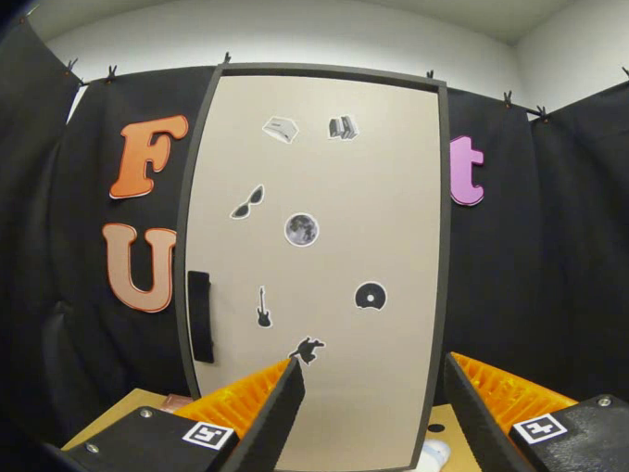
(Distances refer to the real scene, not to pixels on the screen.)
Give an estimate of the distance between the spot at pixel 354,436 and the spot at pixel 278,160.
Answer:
518 millimeters
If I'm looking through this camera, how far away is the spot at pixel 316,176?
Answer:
410 millimeters
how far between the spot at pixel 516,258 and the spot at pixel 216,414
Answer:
1175 millimeters
